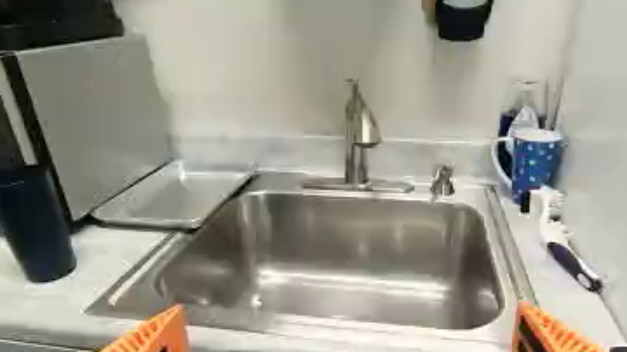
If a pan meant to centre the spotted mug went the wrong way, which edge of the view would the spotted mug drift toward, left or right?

Right.

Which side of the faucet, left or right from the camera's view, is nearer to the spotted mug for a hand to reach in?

Right.

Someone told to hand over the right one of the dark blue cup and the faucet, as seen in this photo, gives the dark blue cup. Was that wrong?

Yes.

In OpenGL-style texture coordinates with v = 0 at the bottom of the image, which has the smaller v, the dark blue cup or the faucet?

The dark blue cup.

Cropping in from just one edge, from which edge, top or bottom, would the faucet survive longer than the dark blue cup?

Bottom.

